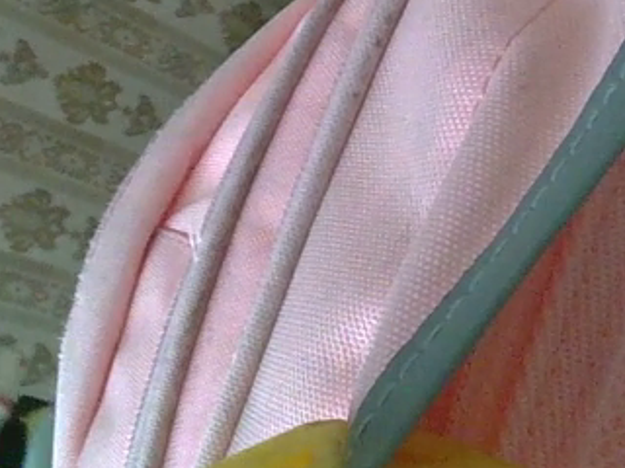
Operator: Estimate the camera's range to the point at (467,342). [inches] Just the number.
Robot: 3.2
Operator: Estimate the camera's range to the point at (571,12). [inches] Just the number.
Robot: 4.0
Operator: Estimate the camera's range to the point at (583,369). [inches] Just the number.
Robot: 4.1
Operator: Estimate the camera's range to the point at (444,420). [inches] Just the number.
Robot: 3.6
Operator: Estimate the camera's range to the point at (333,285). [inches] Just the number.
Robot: 4.6
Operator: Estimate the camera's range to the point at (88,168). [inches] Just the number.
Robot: 31.7
